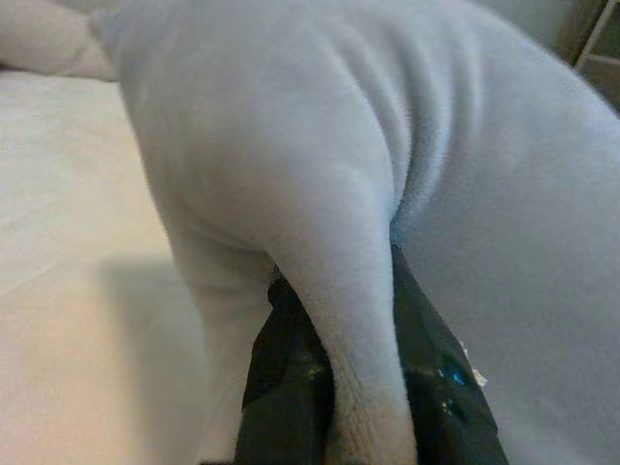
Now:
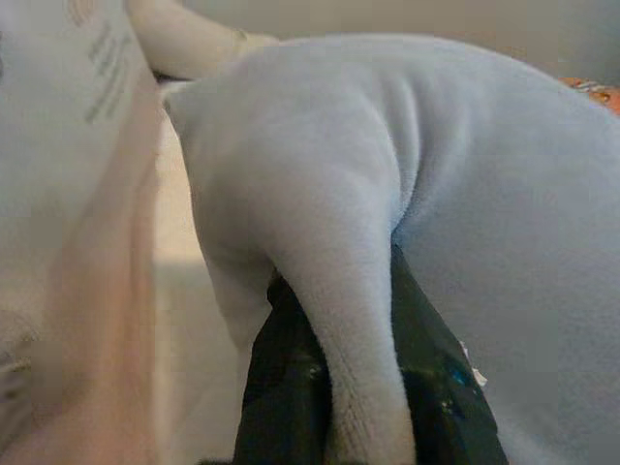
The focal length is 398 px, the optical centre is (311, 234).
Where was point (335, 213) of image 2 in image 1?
moved
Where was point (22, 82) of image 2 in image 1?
out of view
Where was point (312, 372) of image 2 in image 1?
on the gripper
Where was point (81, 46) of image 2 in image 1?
out of view
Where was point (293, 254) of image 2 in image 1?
moved
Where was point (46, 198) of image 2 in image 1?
out of view
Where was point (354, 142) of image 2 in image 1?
moved
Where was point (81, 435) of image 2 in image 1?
out of view
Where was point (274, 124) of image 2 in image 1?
moved
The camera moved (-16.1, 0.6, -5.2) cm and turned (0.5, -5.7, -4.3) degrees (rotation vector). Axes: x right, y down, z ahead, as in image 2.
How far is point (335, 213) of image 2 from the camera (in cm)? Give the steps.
Same point in image 1: it moved, so can't triangulate
Estimated depth ≈ 6.3 cm
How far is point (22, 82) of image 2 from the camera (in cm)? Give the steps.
Same point in image 1: out of view, so can't triangulate
Estimated depth ≈ 27.3 cm
